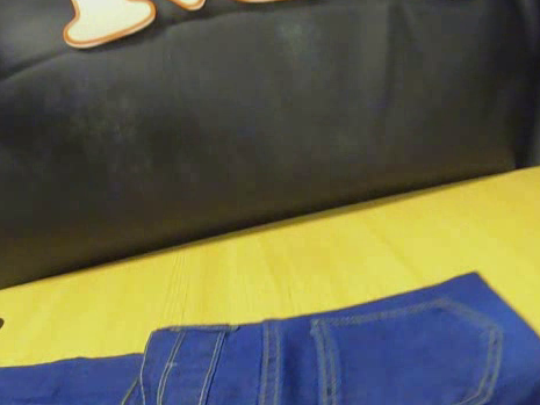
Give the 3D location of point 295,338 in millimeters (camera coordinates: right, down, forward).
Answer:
(20, 99, 231)

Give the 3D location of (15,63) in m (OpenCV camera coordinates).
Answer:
(-0.293, -0.222, 0.361)

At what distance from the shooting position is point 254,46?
0.425 m

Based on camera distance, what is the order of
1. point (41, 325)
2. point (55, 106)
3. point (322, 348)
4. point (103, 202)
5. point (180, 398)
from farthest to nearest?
point (103, 202) > point (55, 106) > point (41, 325) > point (322, 348) > point (180, 398)

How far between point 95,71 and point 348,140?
0.330m

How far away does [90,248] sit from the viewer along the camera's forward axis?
1.521 feet

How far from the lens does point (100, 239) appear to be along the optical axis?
0.462 metres

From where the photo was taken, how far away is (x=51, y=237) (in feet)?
1.460

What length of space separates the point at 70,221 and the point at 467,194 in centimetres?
59.6

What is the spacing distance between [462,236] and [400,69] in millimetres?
257

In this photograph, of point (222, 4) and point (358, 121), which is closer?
point (222, 4)

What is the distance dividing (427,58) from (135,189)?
468 millimetres

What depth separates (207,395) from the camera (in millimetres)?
181

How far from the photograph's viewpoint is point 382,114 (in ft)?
1.587

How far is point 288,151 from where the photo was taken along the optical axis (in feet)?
1.560

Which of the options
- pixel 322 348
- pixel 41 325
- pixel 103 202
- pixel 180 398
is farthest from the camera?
pixel 103 202

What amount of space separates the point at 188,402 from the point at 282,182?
353mm

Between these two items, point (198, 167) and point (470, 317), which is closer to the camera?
point (470, 317)

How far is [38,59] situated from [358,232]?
1.533 feet

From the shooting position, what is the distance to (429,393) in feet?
0.570

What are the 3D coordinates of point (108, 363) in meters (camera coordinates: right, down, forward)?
(-0.121, 0.140, 0.241)

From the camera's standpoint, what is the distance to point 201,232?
1.620 ft

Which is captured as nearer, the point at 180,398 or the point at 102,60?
the point at 180,398
